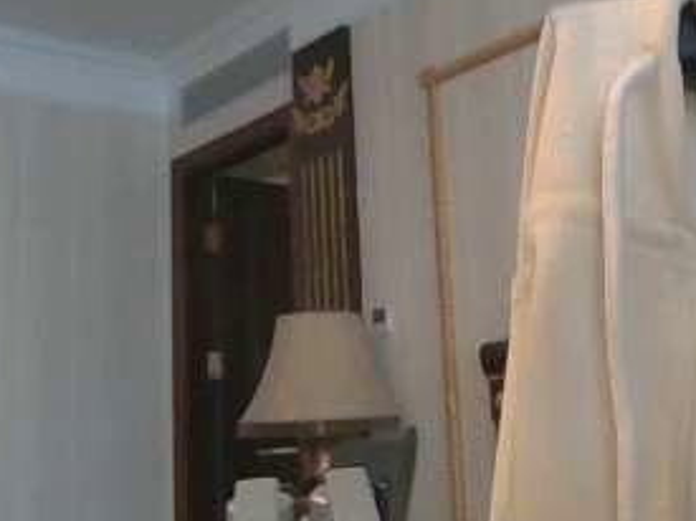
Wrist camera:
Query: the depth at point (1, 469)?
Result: Roughly 3.50 meters
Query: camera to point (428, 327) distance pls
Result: Roughly 2.74 meters
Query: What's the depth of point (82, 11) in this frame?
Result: Roughly 3.57 meters
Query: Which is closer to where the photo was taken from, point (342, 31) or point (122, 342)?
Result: Point (342, 31)
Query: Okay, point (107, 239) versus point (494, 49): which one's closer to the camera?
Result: Point (494, 49)
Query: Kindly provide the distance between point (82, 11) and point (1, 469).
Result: Roughly 1.56 meters
